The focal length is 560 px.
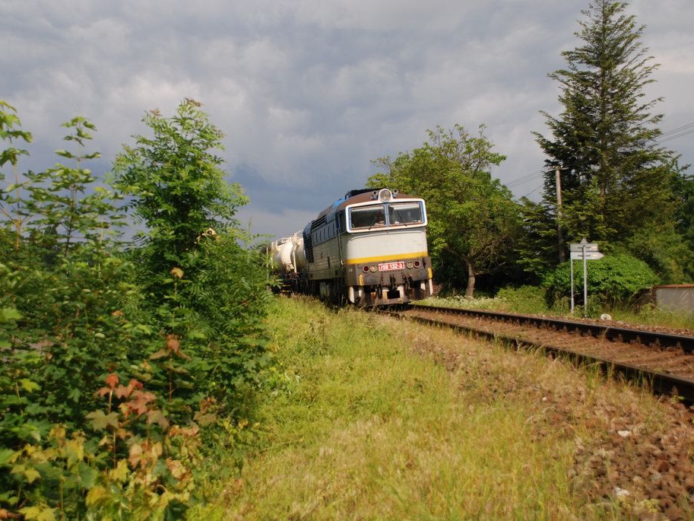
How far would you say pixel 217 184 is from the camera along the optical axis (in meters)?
4.87

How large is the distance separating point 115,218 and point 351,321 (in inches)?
313

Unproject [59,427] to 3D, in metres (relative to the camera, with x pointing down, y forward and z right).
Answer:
(0.93, 3.07, -1.59)

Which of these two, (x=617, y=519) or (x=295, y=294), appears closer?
(x=617, y=519)

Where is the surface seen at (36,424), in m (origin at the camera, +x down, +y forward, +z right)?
(0.90, 3.05, -1.71)

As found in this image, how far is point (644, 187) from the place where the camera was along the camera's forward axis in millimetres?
21415

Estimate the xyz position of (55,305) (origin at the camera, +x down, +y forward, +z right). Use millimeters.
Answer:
(262, 3230, -1702)

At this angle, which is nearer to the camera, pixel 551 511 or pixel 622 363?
pixel 551 511

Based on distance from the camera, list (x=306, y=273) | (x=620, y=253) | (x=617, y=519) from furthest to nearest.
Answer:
1. (x=306, y=273)
2. (x=620, y=253)
3. (x=617, y=519)

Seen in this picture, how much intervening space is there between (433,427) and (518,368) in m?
2.65

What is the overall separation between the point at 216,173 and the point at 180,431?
218 centimetres

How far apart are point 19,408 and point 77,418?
0.34 m

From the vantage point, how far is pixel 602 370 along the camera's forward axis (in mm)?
7380

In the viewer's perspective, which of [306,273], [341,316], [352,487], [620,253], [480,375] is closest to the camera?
[352,487]

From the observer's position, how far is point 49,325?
3.26m

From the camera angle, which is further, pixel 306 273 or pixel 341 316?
pixel 306 273

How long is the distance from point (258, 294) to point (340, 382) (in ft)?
6.50

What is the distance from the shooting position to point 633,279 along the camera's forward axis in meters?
17.5

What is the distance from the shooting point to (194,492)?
12.4 feet

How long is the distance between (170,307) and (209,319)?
347 mm

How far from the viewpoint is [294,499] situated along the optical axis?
386 cm

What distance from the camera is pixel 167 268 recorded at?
4.86 meters

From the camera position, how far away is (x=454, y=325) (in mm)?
11933
